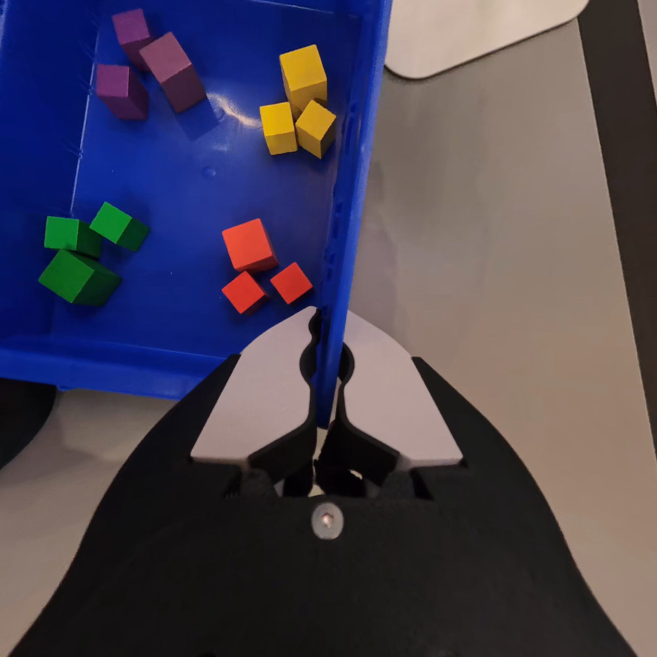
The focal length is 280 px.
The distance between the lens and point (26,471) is 19 cm.
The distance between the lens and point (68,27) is 18 cm.
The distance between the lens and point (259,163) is 20 cm.
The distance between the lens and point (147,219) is 20 cm.
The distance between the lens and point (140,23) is 18 cm.
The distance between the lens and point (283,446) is 7 cm.
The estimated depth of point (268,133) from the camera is 18 cm.
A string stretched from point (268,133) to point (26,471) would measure 29 cm.
